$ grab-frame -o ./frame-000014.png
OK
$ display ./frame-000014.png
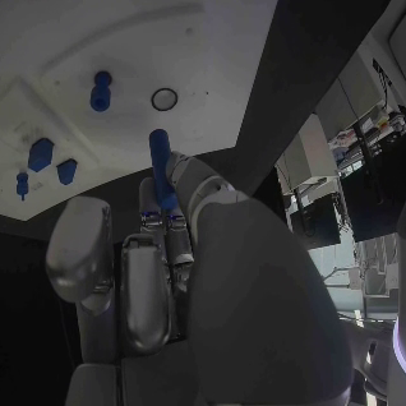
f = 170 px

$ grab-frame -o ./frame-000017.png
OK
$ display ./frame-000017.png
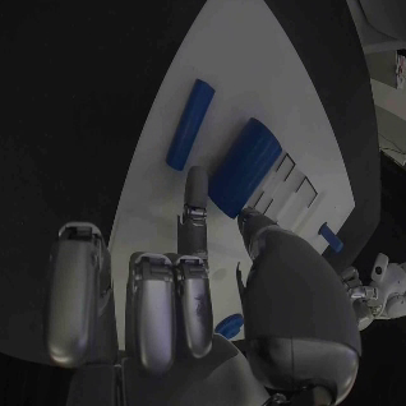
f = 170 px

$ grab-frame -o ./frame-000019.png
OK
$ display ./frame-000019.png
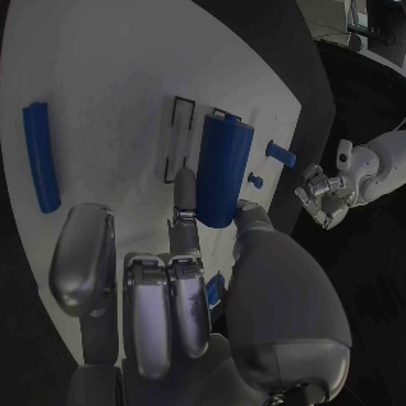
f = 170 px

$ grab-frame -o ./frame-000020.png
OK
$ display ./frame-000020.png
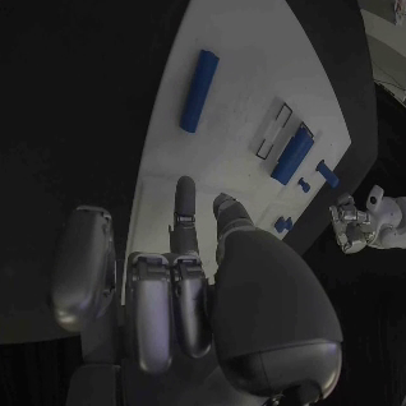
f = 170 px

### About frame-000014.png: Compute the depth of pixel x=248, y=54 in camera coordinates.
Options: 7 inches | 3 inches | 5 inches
5 inches

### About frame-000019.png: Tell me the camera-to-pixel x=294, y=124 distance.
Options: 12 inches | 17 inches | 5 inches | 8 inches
12 inches

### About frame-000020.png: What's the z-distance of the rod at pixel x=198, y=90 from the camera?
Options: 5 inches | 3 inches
5 inches

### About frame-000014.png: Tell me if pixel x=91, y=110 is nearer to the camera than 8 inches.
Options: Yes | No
Yes

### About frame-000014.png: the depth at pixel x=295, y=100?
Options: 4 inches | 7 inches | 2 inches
7 inches

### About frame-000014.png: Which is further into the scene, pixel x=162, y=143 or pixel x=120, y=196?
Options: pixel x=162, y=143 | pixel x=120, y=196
pixel x=120, y=196

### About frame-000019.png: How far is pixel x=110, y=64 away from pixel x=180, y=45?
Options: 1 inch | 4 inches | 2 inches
2 inches

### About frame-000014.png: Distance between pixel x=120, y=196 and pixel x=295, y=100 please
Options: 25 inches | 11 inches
11 inches

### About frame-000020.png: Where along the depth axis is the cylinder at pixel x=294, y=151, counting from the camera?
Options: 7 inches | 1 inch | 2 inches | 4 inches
7 inches

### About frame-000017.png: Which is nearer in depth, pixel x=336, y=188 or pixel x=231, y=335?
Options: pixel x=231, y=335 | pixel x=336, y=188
pixel x=336, y=188

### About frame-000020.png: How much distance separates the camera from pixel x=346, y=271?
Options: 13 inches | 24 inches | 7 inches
24 inches

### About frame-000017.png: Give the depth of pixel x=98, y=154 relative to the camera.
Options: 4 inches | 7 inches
4 inches

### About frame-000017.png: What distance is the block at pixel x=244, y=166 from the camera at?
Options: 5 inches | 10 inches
5 inches

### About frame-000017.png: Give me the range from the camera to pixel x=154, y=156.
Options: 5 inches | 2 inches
5 inches

